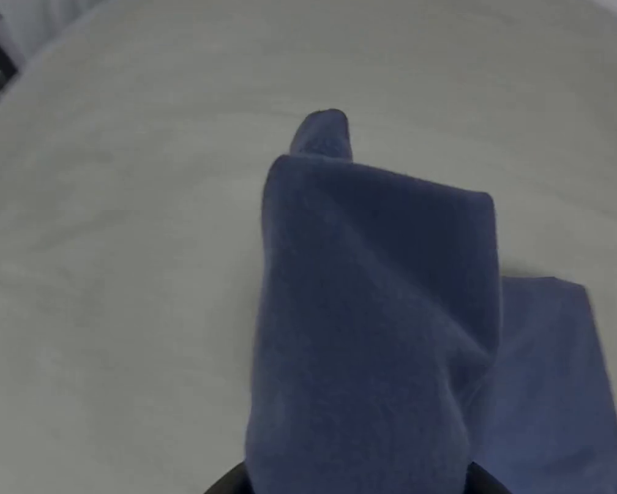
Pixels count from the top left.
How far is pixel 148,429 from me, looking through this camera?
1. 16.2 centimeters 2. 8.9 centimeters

1.

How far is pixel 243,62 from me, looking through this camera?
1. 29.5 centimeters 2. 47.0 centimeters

1.

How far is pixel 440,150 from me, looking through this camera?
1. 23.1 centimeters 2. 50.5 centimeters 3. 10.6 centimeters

1.

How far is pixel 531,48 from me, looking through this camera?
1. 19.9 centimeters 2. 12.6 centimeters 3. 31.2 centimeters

3.

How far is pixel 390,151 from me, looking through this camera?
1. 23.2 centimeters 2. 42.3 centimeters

1.

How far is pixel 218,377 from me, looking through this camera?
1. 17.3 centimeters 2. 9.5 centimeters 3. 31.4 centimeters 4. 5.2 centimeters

1.

